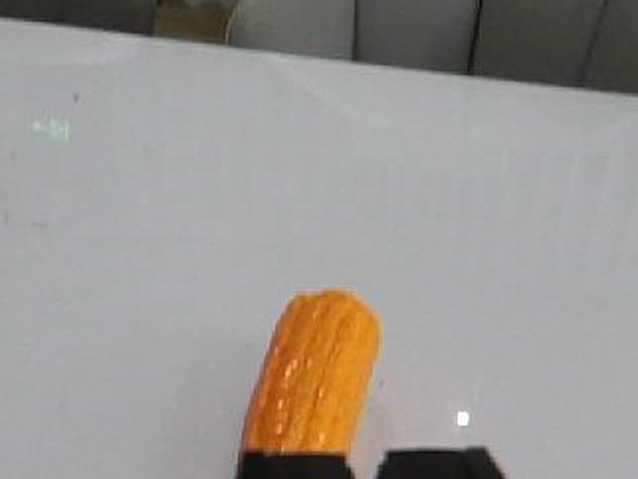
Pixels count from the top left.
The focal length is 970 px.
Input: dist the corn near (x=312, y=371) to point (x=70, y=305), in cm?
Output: Approx. 16.4 cm.
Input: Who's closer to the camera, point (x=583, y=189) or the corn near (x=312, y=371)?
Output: The corn near (x=312, y=371).
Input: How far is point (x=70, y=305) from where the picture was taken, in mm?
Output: Approx. 492 mm.
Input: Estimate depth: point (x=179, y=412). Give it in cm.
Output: Approx. 42.0 cm.
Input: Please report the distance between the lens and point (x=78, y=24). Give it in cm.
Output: Approx. 114.2 cm.
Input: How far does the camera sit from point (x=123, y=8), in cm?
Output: Approx. 109.1 cm.
